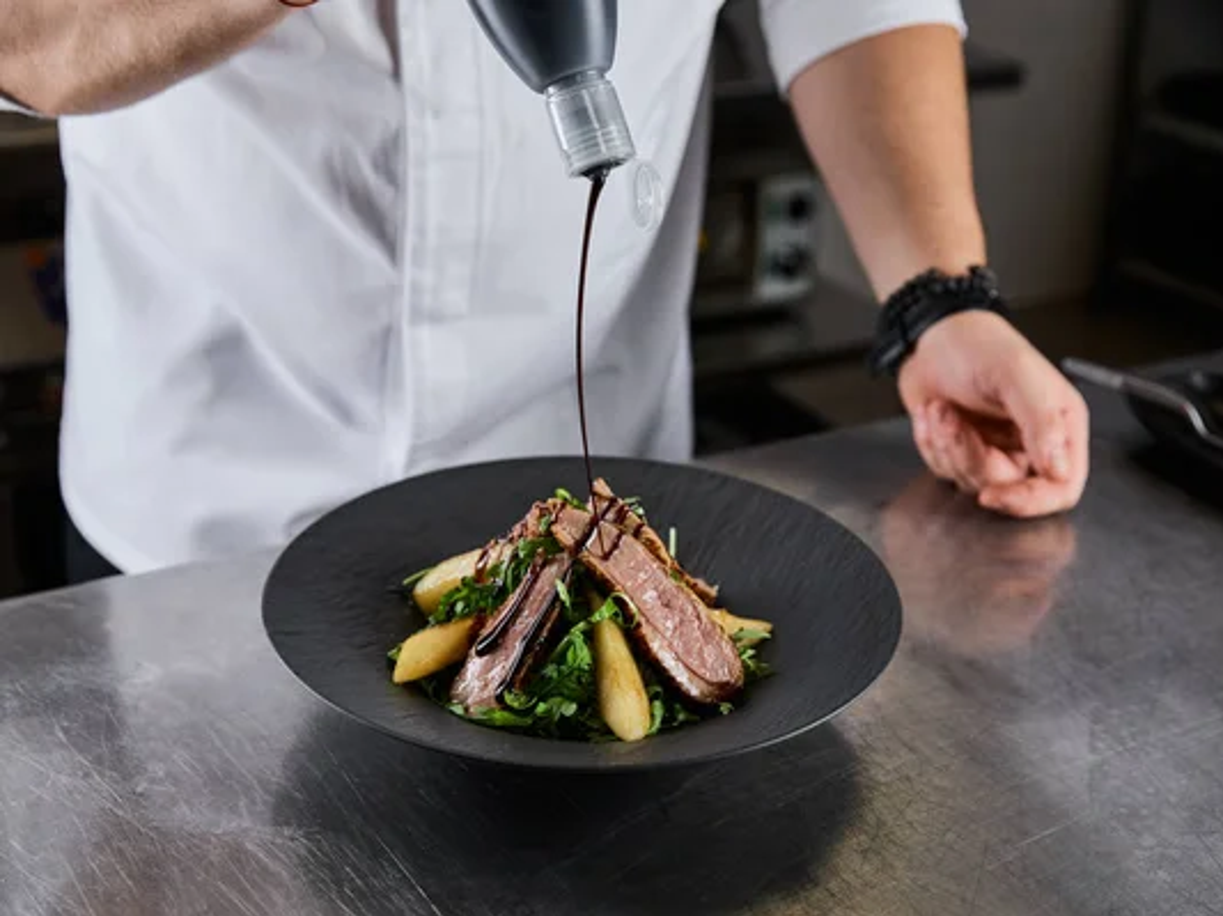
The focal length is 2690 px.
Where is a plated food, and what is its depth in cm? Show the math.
Position in the image: (577, 627)
Endpoints: (411, 609), (769, 637)
Span in pixels = sqrt((769 - 411)^2 + (637 - 609)^2) = 359 px
Physical span ≈ 15.4 cm
Distance = focal length * physical span / span in pixels = 2690 * 15.4 / 359 = 115.4 cm
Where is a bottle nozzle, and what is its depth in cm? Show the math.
Position in the image: (590, 125)
Endpoints: (572, 76), (606, 171)
Span in pixels = sqrt((606 - 572)^2 + (171 - 76)^2) = 101 px
Physical span ≈ 3.9 cm
Distance = focal length * physical span / span in pixels = 2690 * 3.9 / 101 = 103.9 cm
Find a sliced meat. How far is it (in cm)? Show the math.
Position in the image: (657, 607)
Endpoints: (565, 506), (735, 694)
Span in pixels = sqrt((735 - 565)^2 + (694 - 506)^2) = 253 px
Physical span ≈ 10.9 cm
Distance = focal length * physical span / span in pixels = 2690 * 10.9 / 253 = 115.9 cm
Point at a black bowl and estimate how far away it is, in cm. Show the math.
Position in the image: (714, 547)
Endpoints: (265, 598), (898, 611)
Span in pixels = sqrt((898 - 265)^2 + (611 - 598)^2) = 633 px
Physical span ≈ 28.8 cm
Distance = focal length * physical span / span in pixels = 2690 * 28.8 / 633 = 122.4 cm
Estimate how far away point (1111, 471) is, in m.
1.469
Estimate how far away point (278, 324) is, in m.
1.423
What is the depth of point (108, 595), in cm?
127.6
